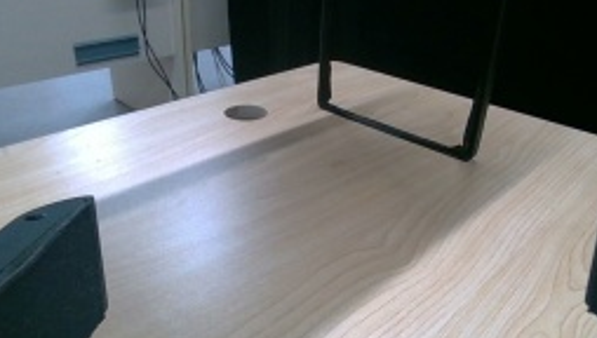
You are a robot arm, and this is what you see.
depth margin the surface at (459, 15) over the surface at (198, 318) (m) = 0.9
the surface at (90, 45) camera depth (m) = 1.7
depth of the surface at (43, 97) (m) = 2.4
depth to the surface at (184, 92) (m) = 2.0
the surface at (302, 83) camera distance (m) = 0.9
